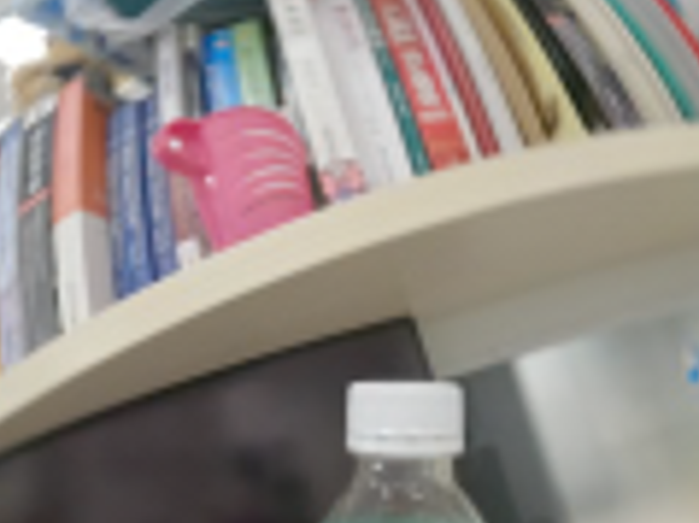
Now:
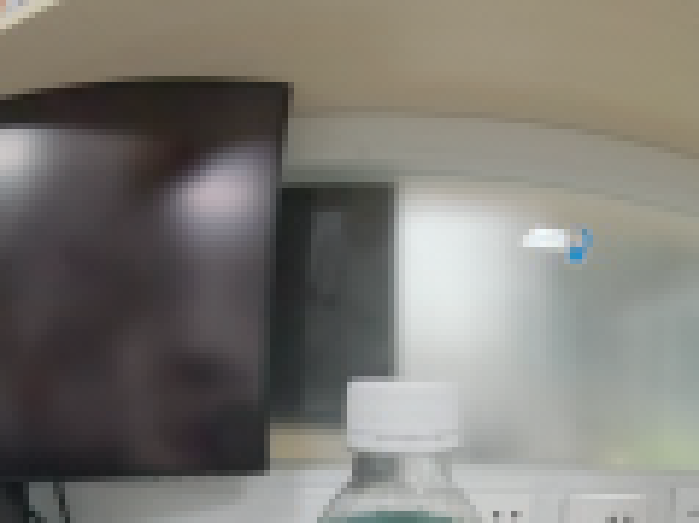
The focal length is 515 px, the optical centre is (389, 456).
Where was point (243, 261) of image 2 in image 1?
hidden
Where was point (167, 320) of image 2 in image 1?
out of view
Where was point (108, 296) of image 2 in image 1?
out of view
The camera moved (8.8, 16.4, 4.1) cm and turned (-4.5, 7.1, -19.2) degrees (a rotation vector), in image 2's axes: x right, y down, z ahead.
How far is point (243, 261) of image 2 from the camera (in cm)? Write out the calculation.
Match in image 1: hidden, so can't triangulate
Depth ≈ 34.6 cm
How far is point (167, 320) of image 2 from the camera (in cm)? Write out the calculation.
Match in image 1: out of view, so can't triangulate
Depth ≈ 33.6 cm
